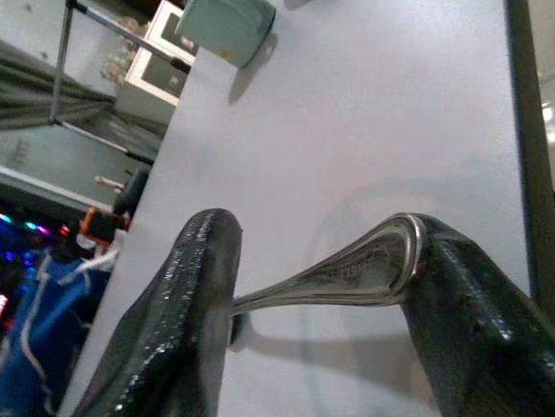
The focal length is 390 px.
How far is the spot at column 333, row 154 from me, looking through this camera?
1: 10.5 cm
2: 6.0 cm
3: 18.5 cm
3
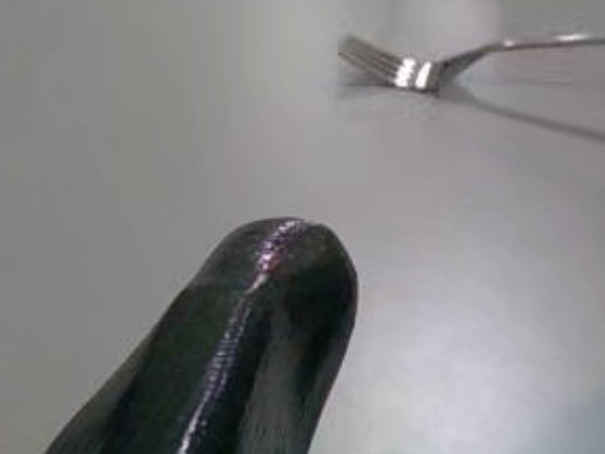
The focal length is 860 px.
How far is the spot at column 414, row 158 from me, looking through this camera?
1: 70.5 cm
2: 8.6 cm
3: 17.3 cm
4: 34.9 cm
4
